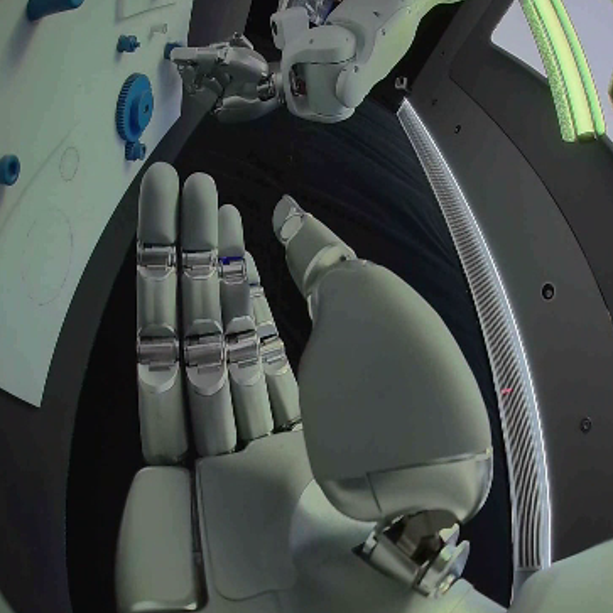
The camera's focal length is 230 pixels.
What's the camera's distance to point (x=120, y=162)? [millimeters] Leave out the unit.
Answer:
180
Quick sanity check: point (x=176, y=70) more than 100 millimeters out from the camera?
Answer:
Yes
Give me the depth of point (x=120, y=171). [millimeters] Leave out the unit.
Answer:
185
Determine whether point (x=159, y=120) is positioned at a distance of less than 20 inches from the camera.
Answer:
Yes
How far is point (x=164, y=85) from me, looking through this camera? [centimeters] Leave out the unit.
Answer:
20.5
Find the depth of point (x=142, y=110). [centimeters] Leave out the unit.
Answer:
16.4
